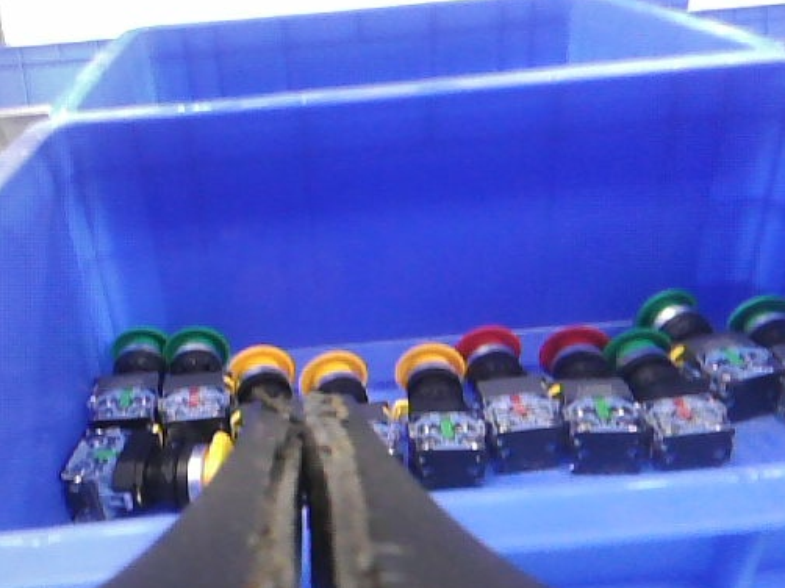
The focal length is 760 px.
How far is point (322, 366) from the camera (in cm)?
41.5
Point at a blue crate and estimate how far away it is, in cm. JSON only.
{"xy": [546, 30], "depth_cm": 72.2}
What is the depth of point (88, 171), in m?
0.421
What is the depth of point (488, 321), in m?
0.479
